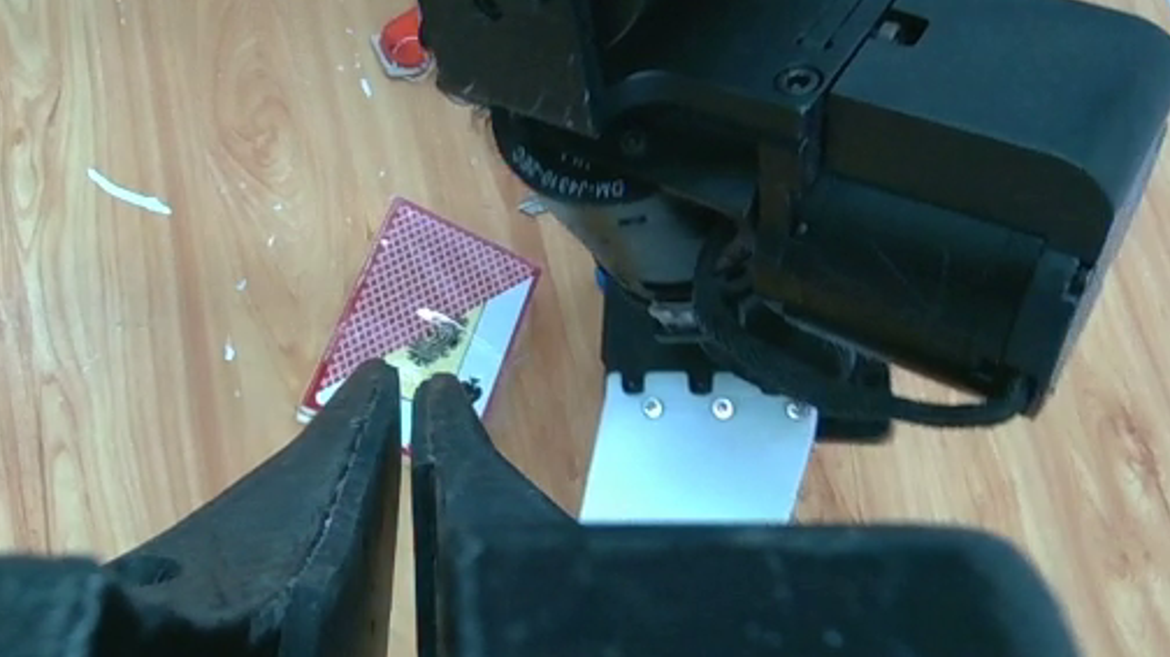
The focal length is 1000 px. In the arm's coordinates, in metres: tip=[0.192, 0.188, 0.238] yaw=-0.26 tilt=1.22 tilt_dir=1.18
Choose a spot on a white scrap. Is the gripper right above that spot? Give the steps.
White scrap: pixel (149, 205)
Going straight down, the gripper lands at: (234, 511)
Gap right in the picture: about -0.039 m
Gap up in the picture: about 0.112 m
Picture right, in the arm's axes = (cos(yaw), sin(yaw)) = (cos(-0.26), sin(-0.26)) = (0.966, -0.257)
Picture up, in the arm's axes = (-sin(yaw), cos(yaw)) = (0.257, 0.966)
Move = gap right * picture right + gap up * picture up = -0.039 * (0.966, -0.257) + 0.112 * (0.257, 0.966) = (-0.009, 0.118) m
Goal = tip + move = (0.192, 0.188) + (-0.009, 0.118) = (0.183, 0.306) m
Distance to move = sqrt((-0.009)^2 + 0.118^2) = 0.118 m
Lined up (within 0.02 m)? 0.118 >= 0.02, so no
